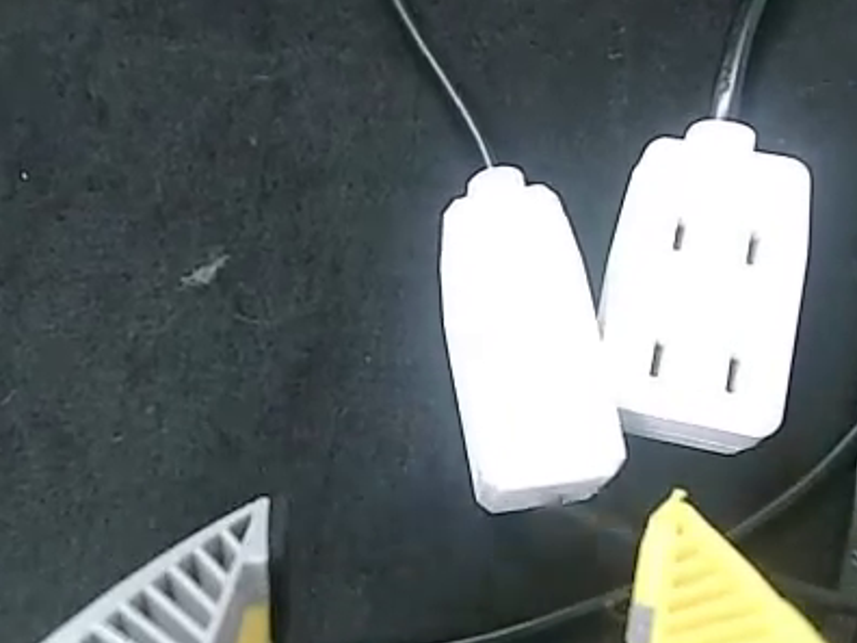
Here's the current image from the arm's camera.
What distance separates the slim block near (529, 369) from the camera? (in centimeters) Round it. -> 14
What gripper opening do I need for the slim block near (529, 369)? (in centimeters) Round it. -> 2
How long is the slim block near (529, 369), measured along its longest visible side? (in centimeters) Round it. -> 6
